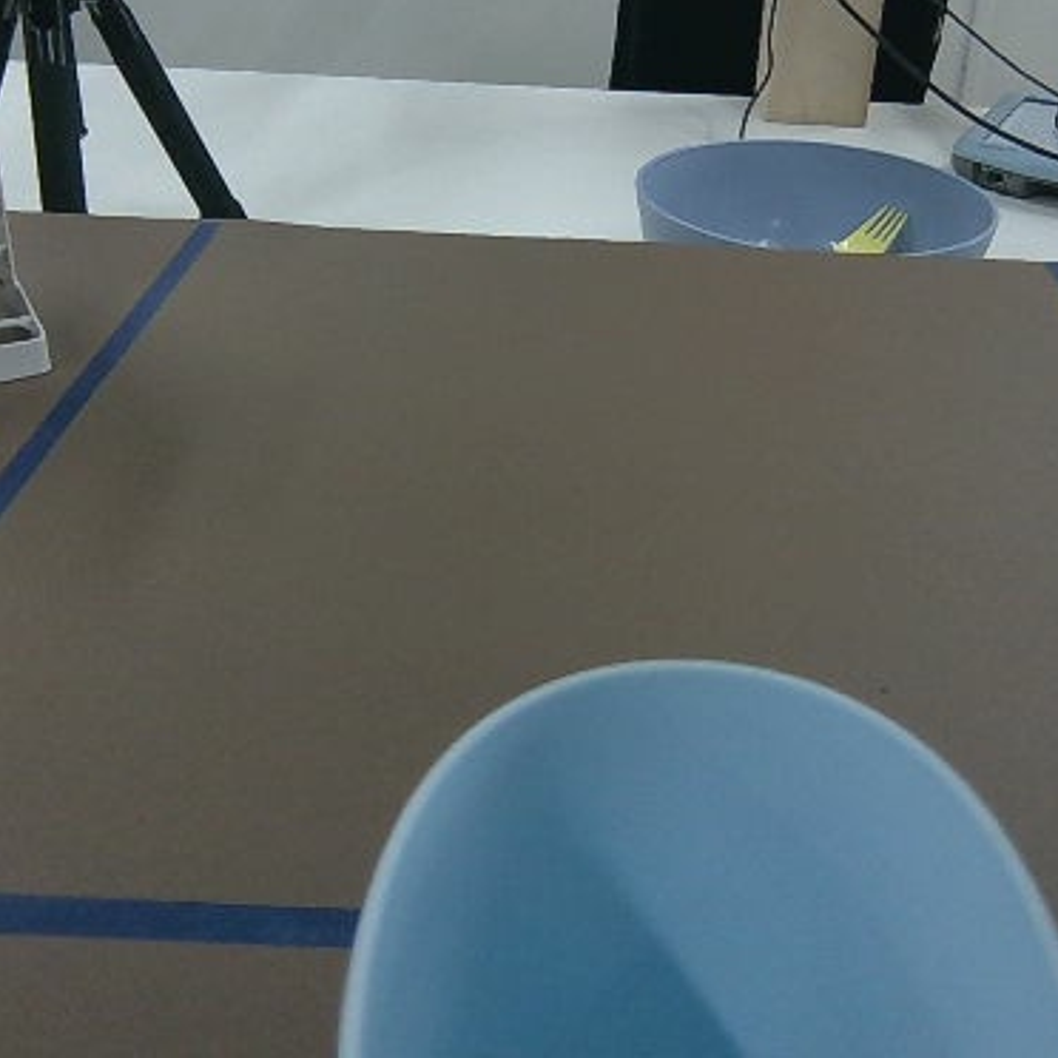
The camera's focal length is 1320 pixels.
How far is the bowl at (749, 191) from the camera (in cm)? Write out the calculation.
True size: about 19.5 cm
Edge pixels: (637, 187), (990, 204)
Size in pixels = sqrt((990 - 637)^2 + (204 - 187)^2) = 353 px
Distance from the camera = focal length * true size / size in pixels = 1320 * 19.5 / 353 = 72.9 cm
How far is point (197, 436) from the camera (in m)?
0.443
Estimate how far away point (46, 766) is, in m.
0.306
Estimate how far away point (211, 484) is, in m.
0.417
